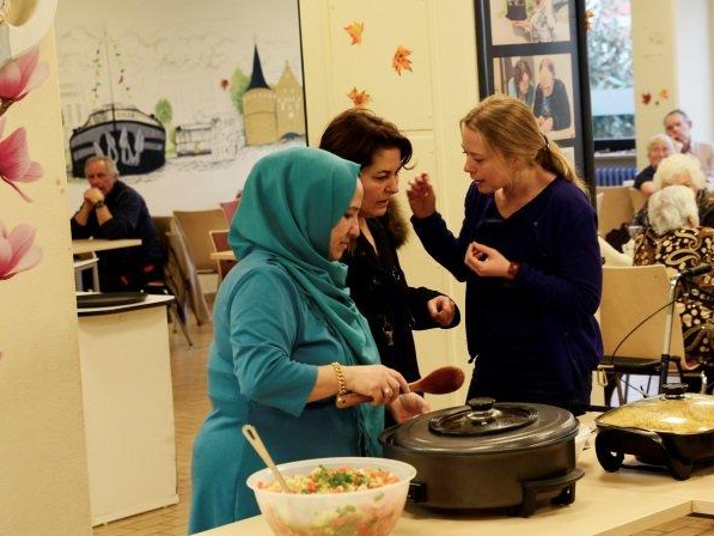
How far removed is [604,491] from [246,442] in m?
0.66

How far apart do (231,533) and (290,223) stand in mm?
560

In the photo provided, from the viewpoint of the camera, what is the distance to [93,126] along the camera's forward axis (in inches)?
461

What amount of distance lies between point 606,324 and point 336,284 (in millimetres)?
2894

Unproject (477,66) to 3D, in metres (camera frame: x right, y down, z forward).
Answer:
(0.45, -0.75, 5.01)

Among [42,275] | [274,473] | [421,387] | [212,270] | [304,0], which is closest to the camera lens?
[274,473]

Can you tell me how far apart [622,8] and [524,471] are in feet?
38.2

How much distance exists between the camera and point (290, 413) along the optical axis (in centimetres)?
242

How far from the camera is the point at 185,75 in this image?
12.3m

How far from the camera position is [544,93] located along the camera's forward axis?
5.29 meters

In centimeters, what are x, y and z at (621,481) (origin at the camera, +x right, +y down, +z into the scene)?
(49, 39, 246)

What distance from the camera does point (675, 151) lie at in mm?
9454

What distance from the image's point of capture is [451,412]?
96.4 inches

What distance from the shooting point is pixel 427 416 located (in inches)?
96.8

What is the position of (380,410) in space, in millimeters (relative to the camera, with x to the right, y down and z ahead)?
(47, 278, 2623)

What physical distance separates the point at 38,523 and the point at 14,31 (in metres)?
1.29

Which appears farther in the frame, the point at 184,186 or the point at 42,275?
the point at 184,186

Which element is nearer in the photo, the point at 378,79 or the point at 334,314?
the point at 334,314

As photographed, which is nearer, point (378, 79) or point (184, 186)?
point (378, 79)

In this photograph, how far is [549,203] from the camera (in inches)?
124

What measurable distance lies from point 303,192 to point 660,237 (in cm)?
323

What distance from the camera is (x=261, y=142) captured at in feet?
42.7

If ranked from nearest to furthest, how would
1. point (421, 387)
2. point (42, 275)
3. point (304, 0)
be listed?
point (421, 387)
point (42, 275)
point (304, 0)
